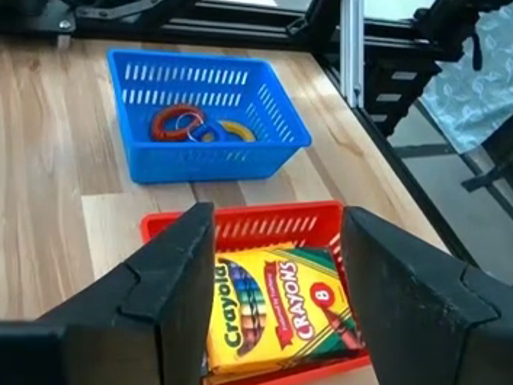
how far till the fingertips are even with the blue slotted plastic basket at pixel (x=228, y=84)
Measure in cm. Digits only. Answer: 35.6
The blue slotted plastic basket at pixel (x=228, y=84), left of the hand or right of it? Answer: left
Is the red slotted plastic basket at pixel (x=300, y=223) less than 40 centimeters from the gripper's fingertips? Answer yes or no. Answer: Yes
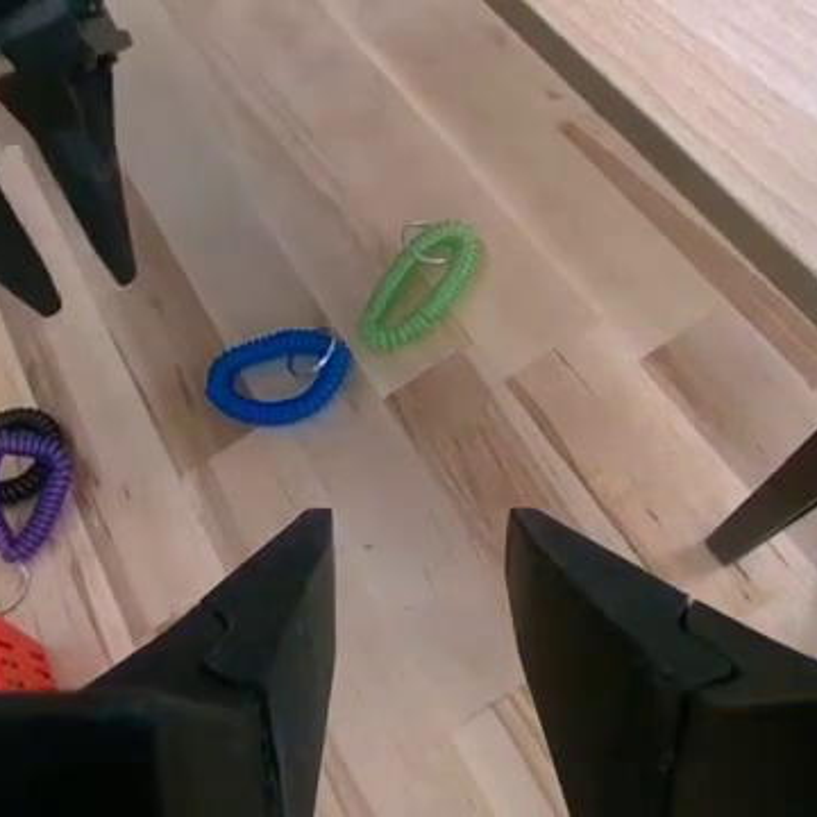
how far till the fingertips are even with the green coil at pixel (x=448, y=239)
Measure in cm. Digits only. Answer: 22.7
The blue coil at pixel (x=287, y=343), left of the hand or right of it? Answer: left
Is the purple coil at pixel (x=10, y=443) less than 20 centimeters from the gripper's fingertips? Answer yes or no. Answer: No
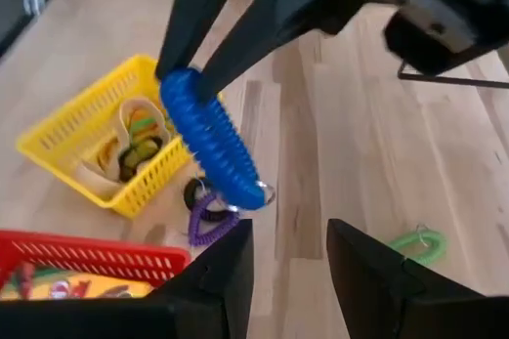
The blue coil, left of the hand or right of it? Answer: left
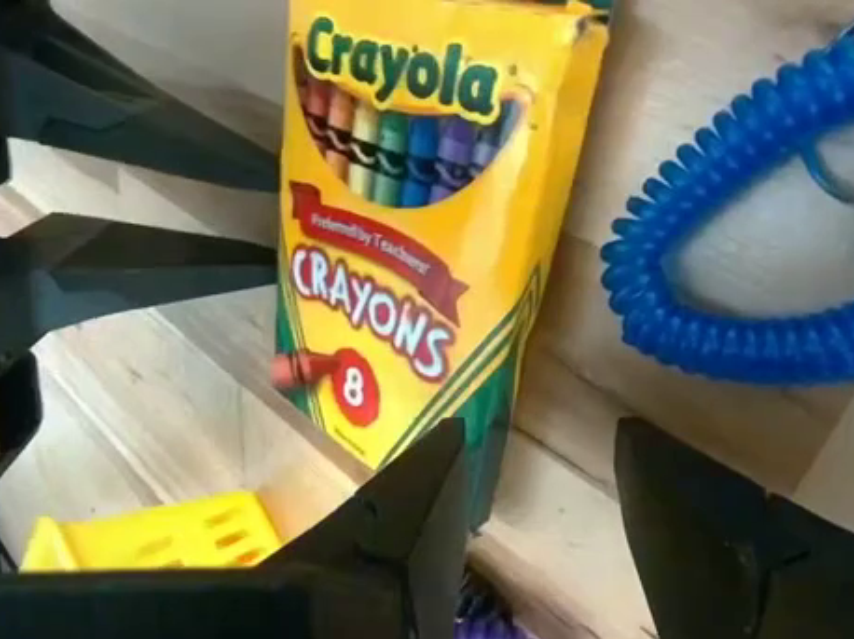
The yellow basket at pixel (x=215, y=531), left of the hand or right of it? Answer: left
